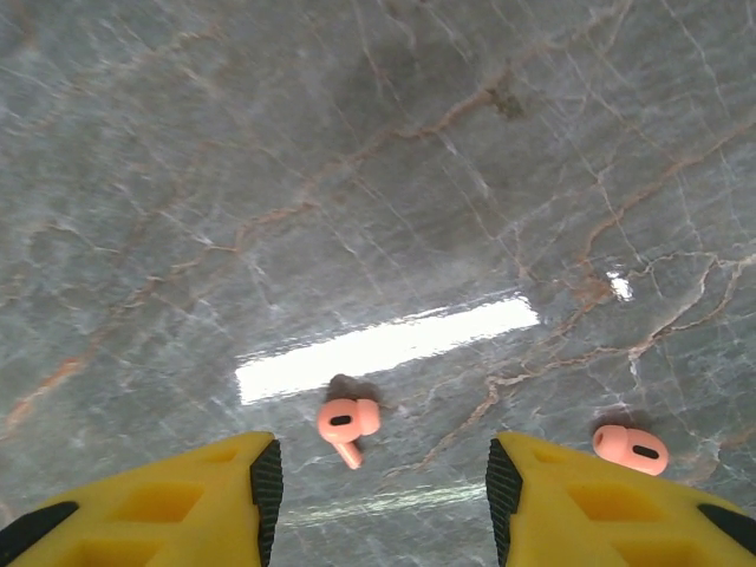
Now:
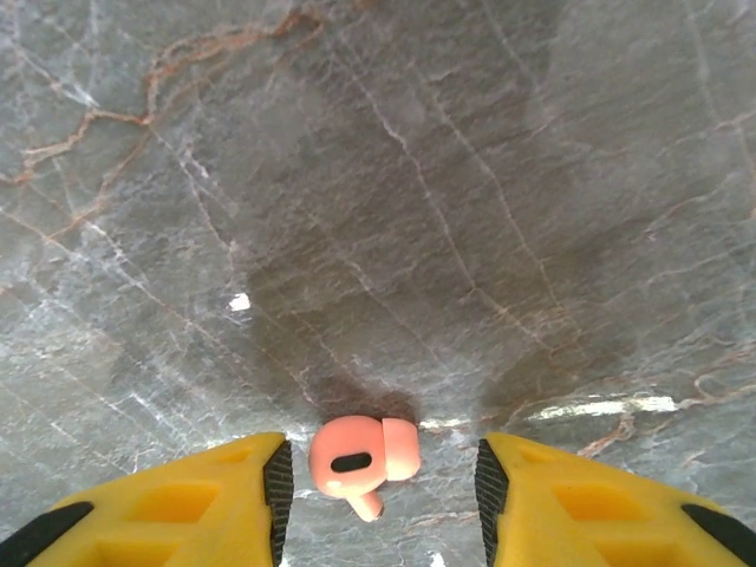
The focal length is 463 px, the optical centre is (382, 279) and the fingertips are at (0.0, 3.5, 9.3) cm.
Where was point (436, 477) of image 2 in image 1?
[394, 439]
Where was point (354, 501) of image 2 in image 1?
[342, 447]
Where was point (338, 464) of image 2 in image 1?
[334, 422]
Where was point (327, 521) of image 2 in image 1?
[332, 480]
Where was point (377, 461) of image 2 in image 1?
[355, 421]
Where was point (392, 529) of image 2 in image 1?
[372, 482]
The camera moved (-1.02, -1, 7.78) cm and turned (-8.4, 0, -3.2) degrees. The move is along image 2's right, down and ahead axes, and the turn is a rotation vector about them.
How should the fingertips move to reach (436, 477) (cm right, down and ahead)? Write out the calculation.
Same point in image 1: (394, 439)
Lens distortion: small
Without the rotation = (394, 439) rotated by (8.4, 0, 3.2) degrees = (387, 367)
Shift in y = 367 - 477 = -110 px
Pixels from centre = 367 - 279 = 88 px
Depth = (focal length * move down - pixels from centre * move ahead) / shift = (463 * (-1) - 88 * 7.78) / (-110) = (-463 - 684.64) / (-110) = -1147.64 / (-110) = 10.4 cm
Right of the camera = (x - centre x) * depth / focal length = (436 - 382) * 10.4 / 463 = 1.2 cm
Down from the camera = (y - centre y) * depth / focal length = (477 - 279) * 10.4 / 463 = 4.4 cm
Offset = (right, down, depth) - fingertips = (1.2, 4.4, 10.4) - (0.0, 3.5, 9.3) = (1.2, 0.9, 1.1) cm
Would the fingertips close on that exact spot? maybe
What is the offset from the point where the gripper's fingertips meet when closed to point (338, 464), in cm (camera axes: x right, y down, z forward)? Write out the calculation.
Same point in image 1: (334, 422)
Lens distortion: small
Without the rotation = (334, 422) rotated by (8.4, 0, 3.2) degrees = (330, 348)
Shift in y = 348 - 464 = -116 px
Pixels from centre = 348 - 279 = 69 px
Depth = (focal length * move down - pixels from centre * move ahead) / shift = (463 * (-1) - 69 * 7.78) / (-116) = (-463 - 536.82) / (-116) = -999.82 / (-116) = 8.6 cm
Right of the camera = (x - centre x) * depth / focal length = (338 - 382) * 8.6 / 463 = -0.8 cm
Down from the camera = (y - centre y) * depth / focal length = (464 - 279) * 8.6 / 463 = 3.4 cm
Offset = (right, down, depth) - fingertips = (-0.8, 3.4, 8.6) - (0.0, 3.5, 9.3) = (-0.8, -0.1, -0.7) cm
Would the fingertips close on that exact spot? yes
